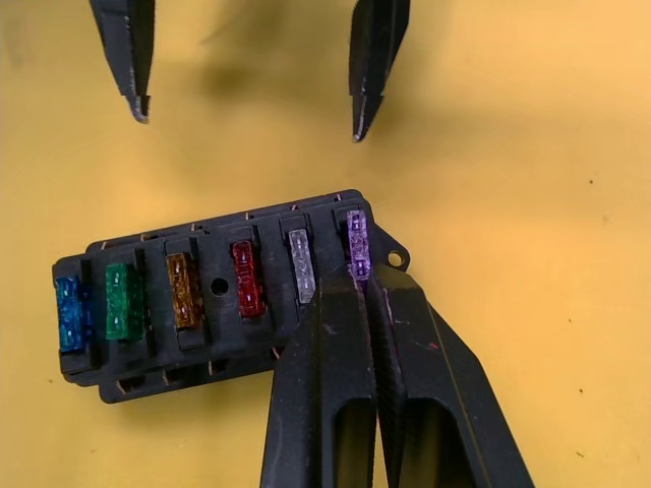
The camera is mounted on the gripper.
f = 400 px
Input: What's the range from the camera to the spot at (283,223), in inches?
Output: Its depth is about 5.0 inches.
Input: What's the range from the camera to the spot at (224,349), in inches?
Output: Its depth is about 4.7 inches.
Input: What's the range from the camera to the spot at (141,95), in inches?
Output: Its depth is about 5.2 inches.
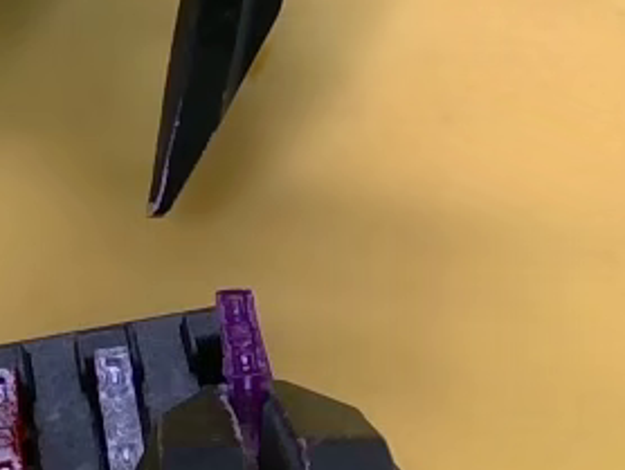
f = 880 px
Input: What's the range from the camera to the spot at (203,466), in inches?
Output: Its depth is about 2.9 inches.
Input: What's the range from the camera to the spot at (104,178), in inches?
Output: Its depth is about 6.6 inches.
Input: What's the range from the camera to the spot at (180,57), in inches?
Output: Its depth is about 6.2 inches.
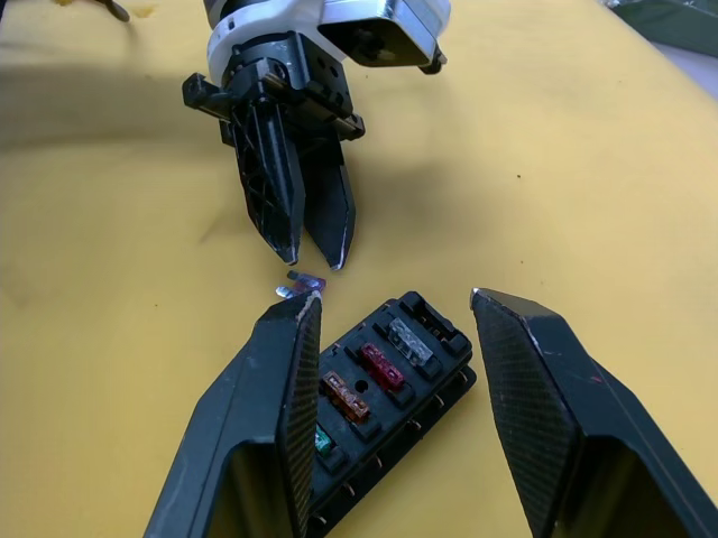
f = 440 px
Input: What's the range from the camera to the spot at (550,507), in inches?
Output: Its depth is about 2.6 inches.
Input: What's the range from the camera to the spot at (406,16), in inches?
Output: Its depth is about 7.4 inches.
Input: What's the range from the camera to the spot at (250,122), in inches?
Output: Its depth is about 7.7 inches.
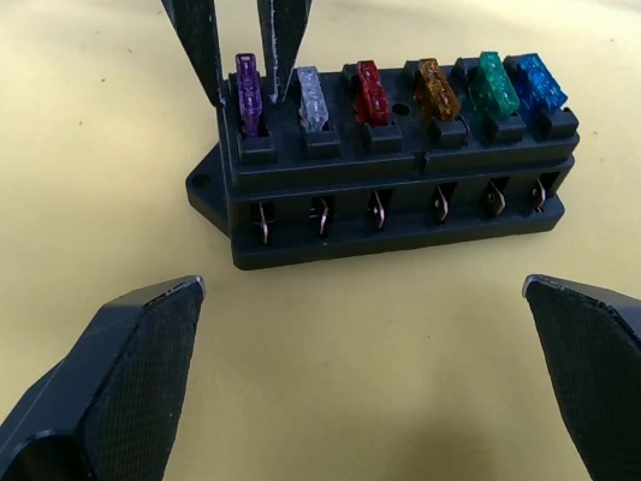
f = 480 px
Input: What's the range from the camera to the spot at (83,107), in inches?
Output: Its depth is about 6.1 inches.
Input: What's the range from the camera to the spot at (215,217), in inches?
Output: Its depth is about 5.1 inches.
Input: What's the range from the camera to the spot at (510,61), in inches?
Output: Its depth is about 5.2 inches.
